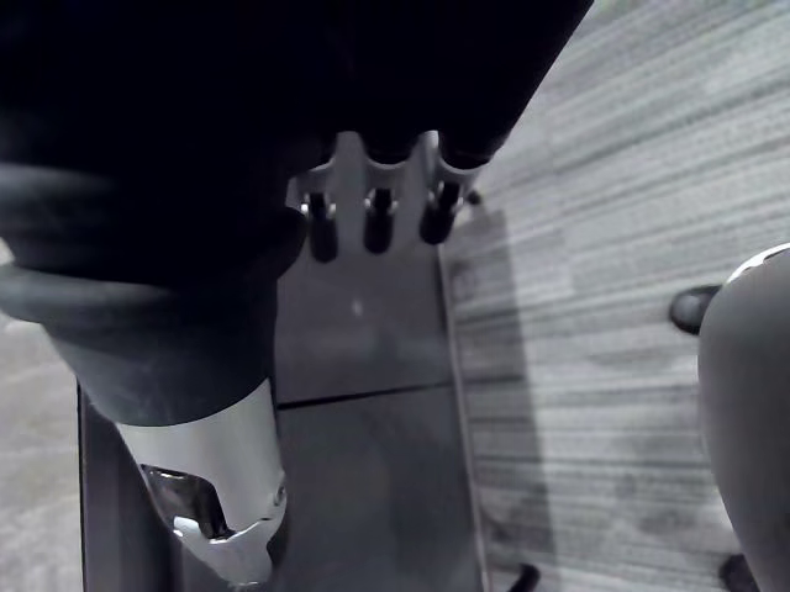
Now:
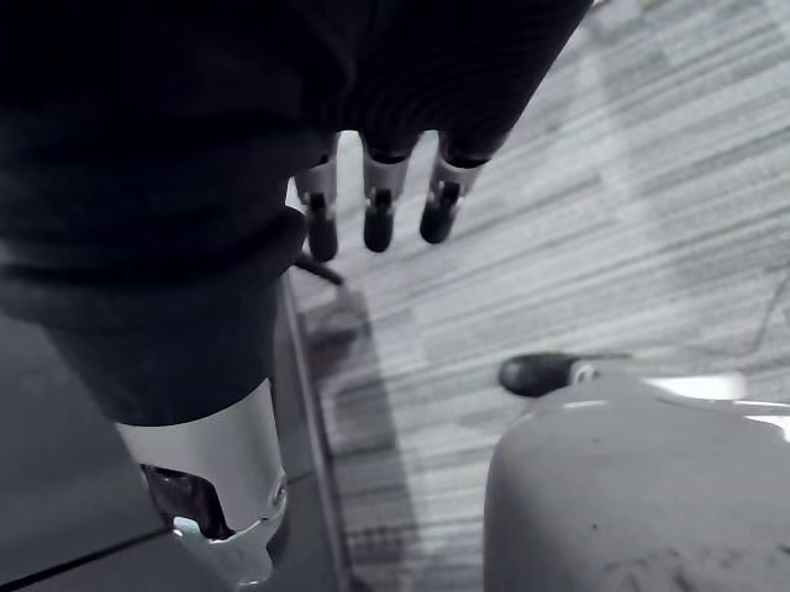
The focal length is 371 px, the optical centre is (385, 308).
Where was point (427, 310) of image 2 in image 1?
[581, 232]
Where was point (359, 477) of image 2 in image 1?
[482, 404]
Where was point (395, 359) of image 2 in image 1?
[535, 287]
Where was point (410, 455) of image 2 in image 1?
[542, 391]
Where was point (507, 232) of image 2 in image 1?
[705, 133]
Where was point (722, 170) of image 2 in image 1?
out of view
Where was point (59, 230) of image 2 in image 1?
on the gripper
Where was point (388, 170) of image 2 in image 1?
on the gripper
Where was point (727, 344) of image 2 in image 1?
out of view
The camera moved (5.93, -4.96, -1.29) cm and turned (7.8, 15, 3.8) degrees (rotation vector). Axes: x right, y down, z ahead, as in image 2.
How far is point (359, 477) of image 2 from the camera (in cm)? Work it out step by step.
Same point in image 1: (482, 404)
Lens distortion: small
Without the rotation = (482, 404) rotated by (-7.8, -15, -3.8) degrees = (393, 452)
Disparity in x = 393 - 359 = 34 px
Pixels from centre = 393 - 385 = 8 px
Depth = (focal length * move right - pixels from centre * move ahead) / disparity = (371 * 5.93 - 8 * (-1.29)) / 34 = (2200.03 - (-10.32)) / 34 = 2210.35 / 34 = 65.0 cm
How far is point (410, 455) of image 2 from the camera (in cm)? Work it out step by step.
Same point in image 1: (542, 391)
Lens distortion: small
Without the rotation = (542, 391) rotated by (-7.8, -15, -3.8) degrees = (447, 431)
Disparity in x = 447 - 410 = 37 px
Pixels from centre = 447 - 385 = 62 px
Depth = (focal length * move right - pixels from centre * move ahead) / disparity = (371 * 5.93 - 62 * (-1.29)) / 37 = (2200.03 - (-79.98)) / 37 = 2280.01 / 37 = 61.6 cm
